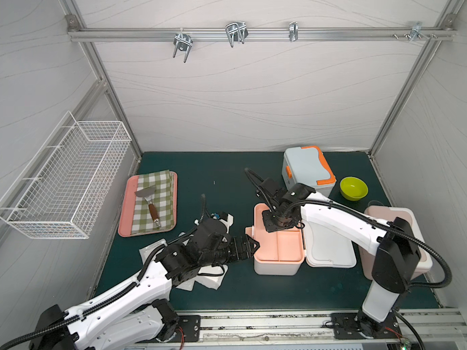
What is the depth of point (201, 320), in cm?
77.5
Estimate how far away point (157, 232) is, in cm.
93.8
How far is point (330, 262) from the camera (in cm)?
78.7
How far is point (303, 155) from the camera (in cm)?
102.7
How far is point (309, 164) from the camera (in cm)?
99.2
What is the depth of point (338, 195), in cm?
107.5
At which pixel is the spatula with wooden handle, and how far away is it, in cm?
(150, 190), 108.2 cm
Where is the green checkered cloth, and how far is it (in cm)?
(163, 199), 105.0 cm
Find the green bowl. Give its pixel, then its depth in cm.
(352, 188), 108.6 cm
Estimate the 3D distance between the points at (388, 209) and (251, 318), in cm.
58.8
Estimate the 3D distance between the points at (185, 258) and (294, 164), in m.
0.591
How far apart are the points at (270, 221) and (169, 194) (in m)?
0.513
